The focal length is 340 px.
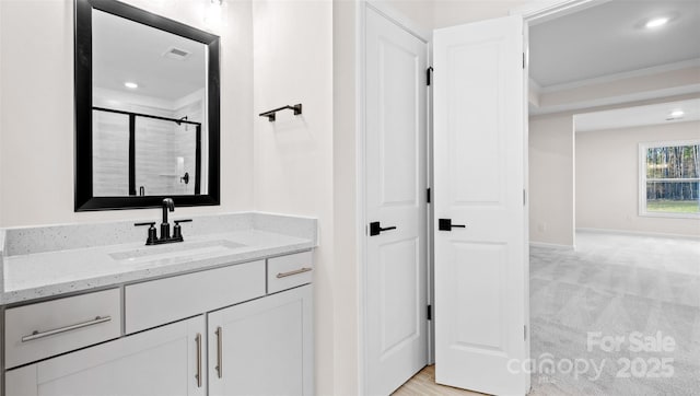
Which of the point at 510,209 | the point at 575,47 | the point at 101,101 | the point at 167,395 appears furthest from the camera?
the point at 575,47

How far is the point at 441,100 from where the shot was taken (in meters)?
2.10

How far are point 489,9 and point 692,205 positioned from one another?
919 centimetres

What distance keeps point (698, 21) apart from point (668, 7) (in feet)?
2.15

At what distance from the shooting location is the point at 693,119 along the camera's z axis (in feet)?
24.2

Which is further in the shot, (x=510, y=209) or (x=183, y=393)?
(x=510, y=209)

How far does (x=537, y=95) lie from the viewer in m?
5.97

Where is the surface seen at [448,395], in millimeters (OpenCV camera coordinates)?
(576, 1149, 1994)

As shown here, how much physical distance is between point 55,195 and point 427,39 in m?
2.23

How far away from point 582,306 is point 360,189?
10.0ft

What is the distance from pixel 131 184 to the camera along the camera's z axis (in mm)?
1739

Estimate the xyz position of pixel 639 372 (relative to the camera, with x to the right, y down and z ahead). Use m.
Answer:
(1.88, 1.13, 2.22)

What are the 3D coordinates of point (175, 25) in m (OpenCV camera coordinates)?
(-0.96, -0.95, 1.88)

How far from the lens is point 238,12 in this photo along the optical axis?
2.13 meters

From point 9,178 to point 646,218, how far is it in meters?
11.0

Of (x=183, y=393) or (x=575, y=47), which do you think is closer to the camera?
(x=183, y=393)

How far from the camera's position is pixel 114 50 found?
5.53 ft

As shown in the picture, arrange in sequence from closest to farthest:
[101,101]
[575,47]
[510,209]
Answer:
[101,101], [510,209], [575,47]

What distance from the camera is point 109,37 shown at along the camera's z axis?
1669mm

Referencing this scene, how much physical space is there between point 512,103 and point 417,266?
3.69 ft

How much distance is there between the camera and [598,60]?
4.61m

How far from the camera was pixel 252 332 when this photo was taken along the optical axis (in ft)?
4.92

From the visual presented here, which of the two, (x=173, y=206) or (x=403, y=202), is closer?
(x=173, y=206)
